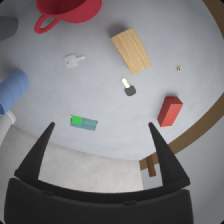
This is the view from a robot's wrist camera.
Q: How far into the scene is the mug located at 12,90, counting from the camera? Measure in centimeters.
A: Its depth is about 12.8 centimeters.
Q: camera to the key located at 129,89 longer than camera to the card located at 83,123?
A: no
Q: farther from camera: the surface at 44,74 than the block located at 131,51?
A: yes
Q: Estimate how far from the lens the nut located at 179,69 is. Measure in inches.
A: It's roughly 7.1 inches from the lens.
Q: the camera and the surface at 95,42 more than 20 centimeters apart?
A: no
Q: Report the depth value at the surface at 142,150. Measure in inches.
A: The surface at 142,150 sits about 18.1 inches away.
